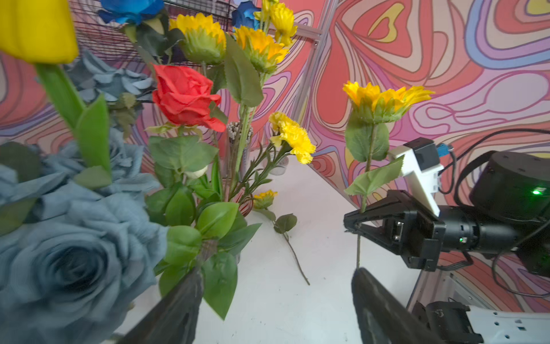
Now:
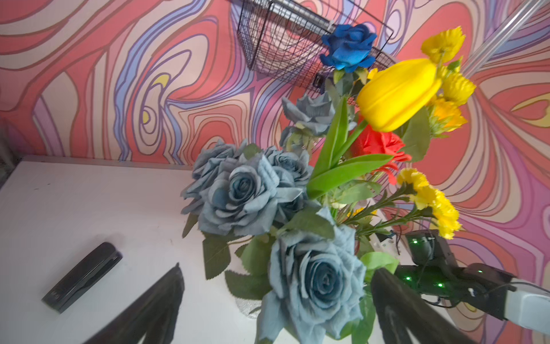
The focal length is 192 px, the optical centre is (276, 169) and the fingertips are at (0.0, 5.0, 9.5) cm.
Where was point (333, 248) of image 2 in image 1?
[68, 227]
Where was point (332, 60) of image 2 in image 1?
[110, 14]
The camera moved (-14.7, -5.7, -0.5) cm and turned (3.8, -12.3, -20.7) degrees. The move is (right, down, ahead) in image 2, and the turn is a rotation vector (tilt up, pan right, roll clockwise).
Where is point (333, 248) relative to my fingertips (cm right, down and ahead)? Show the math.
Match in image 1: (68, 227)
Lens distortion: small
Corrected for the turn = (68, 227) rotated by (-3.8, 12.3, 20.7) degrees = (133, 171)
Parallax in x = 133 - 333 = -200 px
Pixels from centre = 133 - 276 = -143 px
Depth = (focal length * move right - pixels from centre * move ahead) / parallax = (192 * (-14.7) - (-143) * (-0.5)) / (-200) = (-2822.4 - 71.5) / (-200) = -2893.9 / (-200) = 14.5 cm
Right of the camera: about 4.3 cm
Down from the camera: about 5.6 cm
Offset = (right, down, depth) - fingertips = (4.3, 5.6, 14.5) - (0.0, 5.0, 9.5) = (4.3, 0.6, 5.0) cm
Between the fingers? no
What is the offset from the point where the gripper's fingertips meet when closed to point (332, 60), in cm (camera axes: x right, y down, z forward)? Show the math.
Match in image 1: (110, 14)
Lens distortion: small
Corrected for the turn = (110, 14) rotated by (-3.8, 12.3, 20.7) degrees = (227, 16)
Parallax in x = 227 - 332 = -105 px
Pixels from centre = 227 - 276 = -49 px
Depth = (focal length * move right - pixels from centre * move ahead) / parallax = (192 * (-14.7) - (-49) * (-0.5)) / (-105) = (-2822.4 - 24.5) / (-105) = -2846.9 / (-105) = 27.1 cm
Right of the camera: about 7.9 cm
Down from the camera: about -14.4 cm
Offset = (right, down, depth) - fingertips = (7.9, -14.4, 27.1) - (0.0, 5.0, 9.5) = (7.9, -19.4, 17.6) cm
Between the fingers? no
